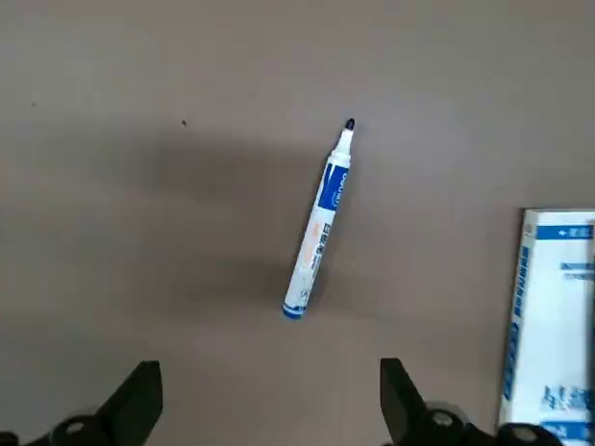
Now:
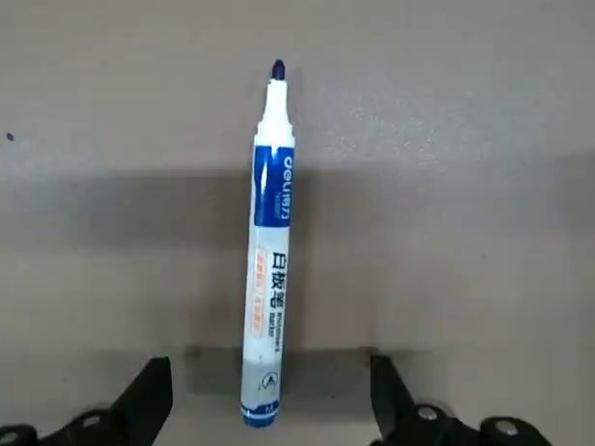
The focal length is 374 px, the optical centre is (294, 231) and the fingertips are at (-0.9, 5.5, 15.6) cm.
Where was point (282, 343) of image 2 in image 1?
[316, 275]
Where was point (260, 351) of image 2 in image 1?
[303, 275]
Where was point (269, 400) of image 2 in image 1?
[302, 304]
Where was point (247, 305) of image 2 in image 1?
[302, 247]
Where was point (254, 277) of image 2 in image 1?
[310, 233]
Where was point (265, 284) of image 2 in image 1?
[316, 239]
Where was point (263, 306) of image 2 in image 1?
[312, 250]
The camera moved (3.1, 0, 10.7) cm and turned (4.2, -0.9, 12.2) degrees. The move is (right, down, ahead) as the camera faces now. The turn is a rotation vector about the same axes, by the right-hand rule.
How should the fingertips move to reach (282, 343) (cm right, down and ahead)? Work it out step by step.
Same point in image 1: (316, 275)
Lens distortion: small
With the camera's turn undone = (316, 275) rotated by (-4.2, 0.9, -12.2) degrees = (334, 297)
Shift in x = 334 - 282 = 52 px
Pixels from centre = 334 - 294 = 40 px
Depth = (focal length * move right - pixels from centre * move ahead) / shift = (374 * 3.1 - 40 * 10.7) / 52 = (1159.4 - 428) / 52 = 731.4 / 52 = 14.1 cm
Right of the camera = (x - centre x) * depth / focal length = (282 - 294) * 14.1 / 374 = -0.5 cm
Down from the camera = (y - centre y) * depth / focal length = (343 - 231) * 14.1 / 374 = 4.2 cm
Offset = (right, down, depth) - fingertips = (-0.5, 4.2, 14.1) - (-0.9, 5.5, 15.6) = (0.4, -1.3, -1.5) cm
Between the fingers? maybe
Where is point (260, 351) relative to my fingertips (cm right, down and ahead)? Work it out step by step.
Same point in image 1: (303, 275)
Lens distortion: small
With the camera's turn undone = (303, 275) rotated by (-4.2, 0.9, -12.2) degrees = (321, 299)
Shift in x = 321 - 260 = 61 px
Pixels from centre = 321 - 294 = 27 px
Depth = (focal length * move right - pixels from centre * move ahead) / shift = (374 * 3.1 - 27 * 10.7) / 61 = (1159.4 - 288.9) / 61 = 870.5 / 61 = 14.3 cm
Right of the camera = (x - centre x) * depth / focal length = (260 - 294) * 14.3 / 374 = -1.3 cm
Down from the camera = (y - centre y) * depth / focal length = (351 - 231) * 14.3 / 374 = 4.6 cm
Offset = (right, down, depth) - fingertips = (-1.3, 4.6, 14.3) - (-0.9, 5.5, 15.6) = (-0.4, -0.9, -1.3) cm
Between the fingers? yes
